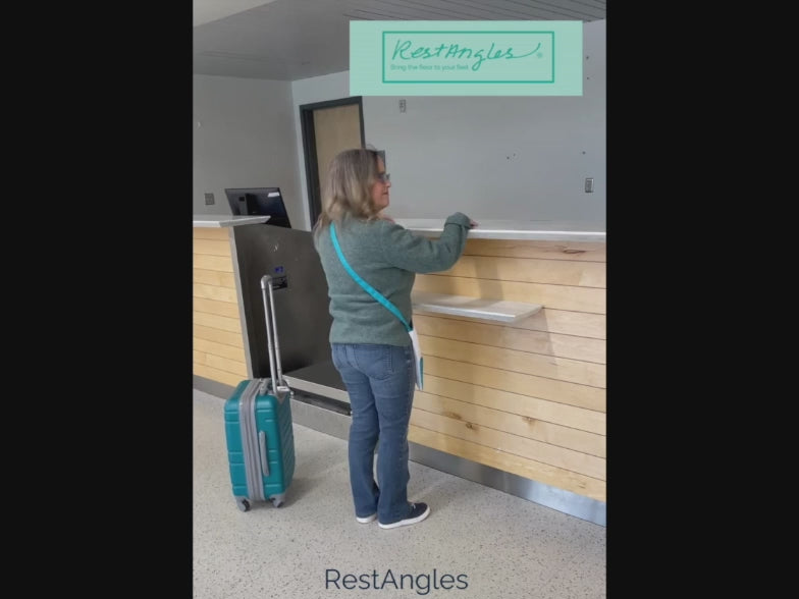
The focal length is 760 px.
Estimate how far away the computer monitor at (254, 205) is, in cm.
425.0
